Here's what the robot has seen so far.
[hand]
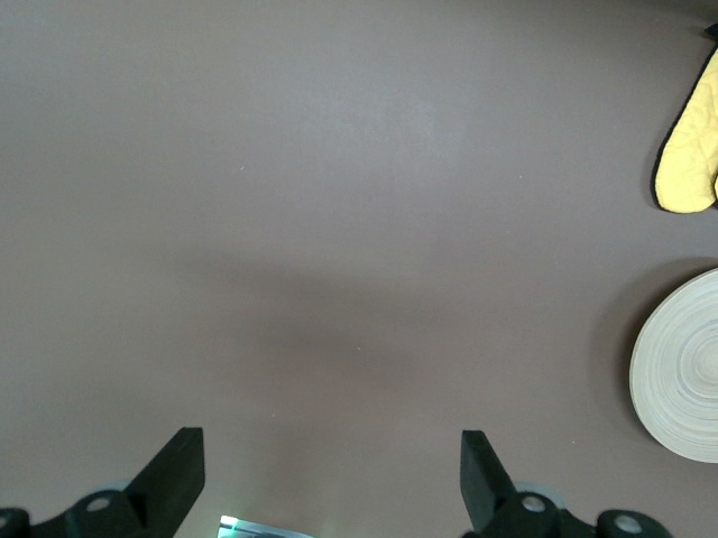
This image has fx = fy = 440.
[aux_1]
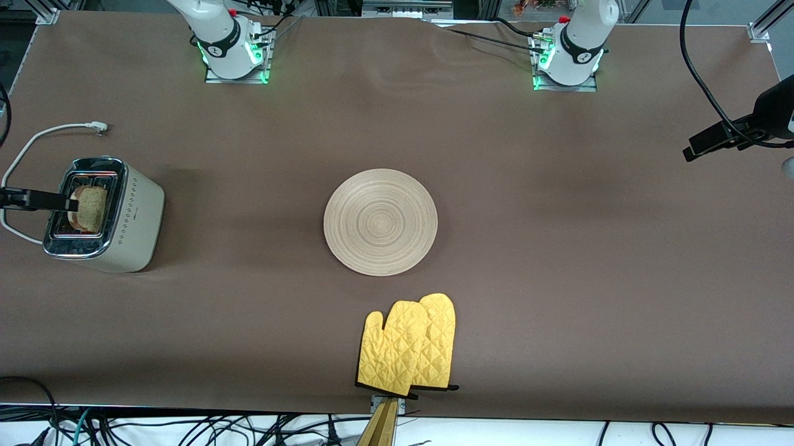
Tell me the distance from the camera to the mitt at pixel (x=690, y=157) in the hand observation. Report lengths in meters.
0.566
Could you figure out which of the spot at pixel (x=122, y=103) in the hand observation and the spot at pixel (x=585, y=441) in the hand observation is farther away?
spot at pixel (x=585, y=441) in the hand observation
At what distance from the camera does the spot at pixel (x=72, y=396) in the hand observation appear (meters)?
0.643
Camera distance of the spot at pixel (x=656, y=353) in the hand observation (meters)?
0.608
